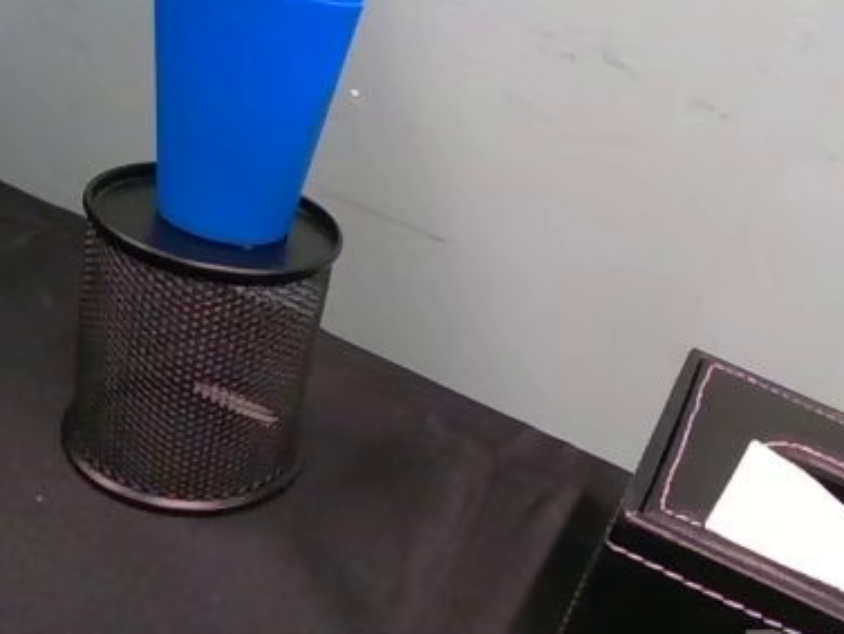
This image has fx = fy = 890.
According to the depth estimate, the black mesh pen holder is 11 inches from the camera.
